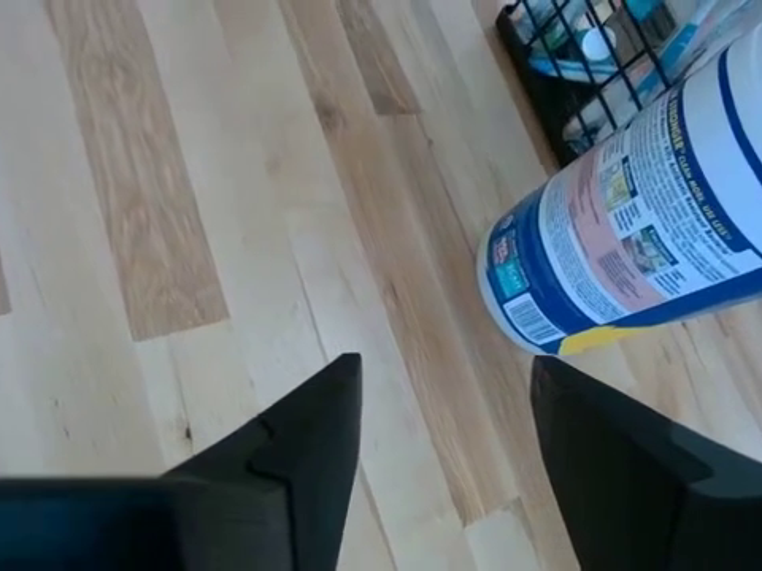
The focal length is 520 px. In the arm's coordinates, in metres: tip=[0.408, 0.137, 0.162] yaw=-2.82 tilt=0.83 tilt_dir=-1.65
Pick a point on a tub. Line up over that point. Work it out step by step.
Tub: at (700, 206)
Spot straight below the gripper: (282, 445)
Gap right in the picture ≈ 0.128 m
Gap up in the picture ≈ 0.085 m
Picture right, in the arm's axes = (cos(yaw), sin(yaw)) = (cos(-2.82), sin(-2.82)) = (-0.949, -0.316)
Picture up, in the arm's axes = (-sin(yaw), cos(yaw)) = (0.316, -0.949)
Move = gap right · picture right + gap up · picture up = 0.128 · (-0.949, -0.316) + 0.085 · (0.316, -0.949) = (-0.095, -0.121) m
Target = tip + move = (0.408, 0.137) + (-0.095, -0.121) = (0.313, 0.016) m
Distance to move = √((-0.095)² + (-0.121)²) = 0.154 m
Already lined up (within 0.02 m)? 0.154 ≥ 0.02, so no
